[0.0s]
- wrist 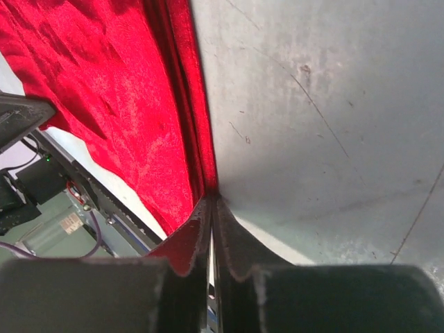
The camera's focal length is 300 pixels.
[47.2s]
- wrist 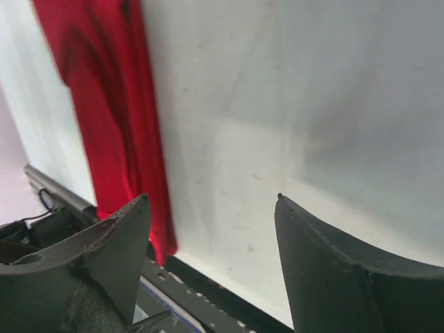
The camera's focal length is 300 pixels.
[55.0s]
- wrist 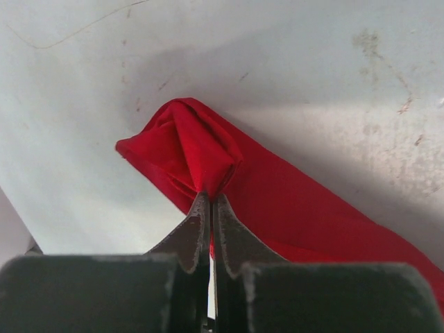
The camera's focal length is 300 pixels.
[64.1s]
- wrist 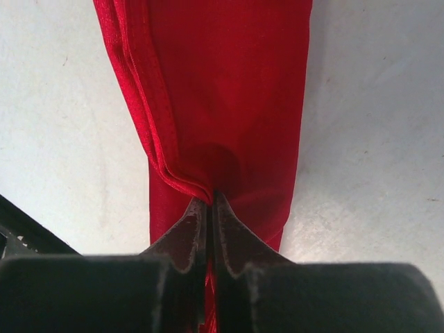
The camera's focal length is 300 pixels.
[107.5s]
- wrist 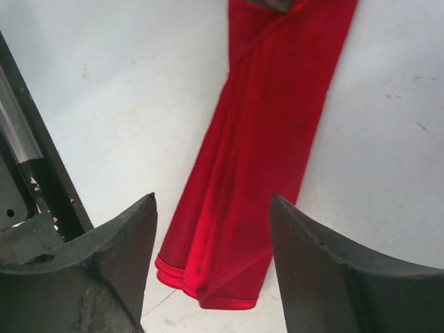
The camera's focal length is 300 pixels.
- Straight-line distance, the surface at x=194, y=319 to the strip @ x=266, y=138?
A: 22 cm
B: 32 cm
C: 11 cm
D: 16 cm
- D
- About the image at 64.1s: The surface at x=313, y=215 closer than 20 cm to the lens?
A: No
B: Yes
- B
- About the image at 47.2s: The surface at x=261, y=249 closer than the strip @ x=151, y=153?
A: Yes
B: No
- A
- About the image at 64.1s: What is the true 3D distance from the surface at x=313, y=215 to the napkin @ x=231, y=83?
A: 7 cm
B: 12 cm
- A
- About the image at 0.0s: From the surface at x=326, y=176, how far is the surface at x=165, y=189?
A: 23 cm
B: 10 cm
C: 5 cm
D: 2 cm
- B
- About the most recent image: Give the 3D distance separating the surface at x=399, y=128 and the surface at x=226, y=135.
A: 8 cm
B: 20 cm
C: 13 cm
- C
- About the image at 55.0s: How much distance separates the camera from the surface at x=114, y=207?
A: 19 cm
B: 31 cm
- B
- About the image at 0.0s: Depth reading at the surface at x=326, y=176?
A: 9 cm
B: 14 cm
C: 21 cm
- A
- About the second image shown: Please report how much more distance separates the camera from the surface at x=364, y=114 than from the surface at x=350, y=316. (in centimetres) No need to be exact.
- 6 cm
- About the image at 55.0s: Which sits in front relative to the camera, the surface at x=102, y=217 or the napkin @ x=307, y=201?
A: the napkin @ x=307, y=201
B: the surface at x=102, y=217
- A
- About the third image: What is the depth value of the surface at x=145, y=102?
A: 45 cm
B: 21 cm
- B
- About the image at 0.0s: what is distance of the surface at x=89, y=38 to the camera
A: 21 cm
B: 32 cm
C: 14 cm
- C
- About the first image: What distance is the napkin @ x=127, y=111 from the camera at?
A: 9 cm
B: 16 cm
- B
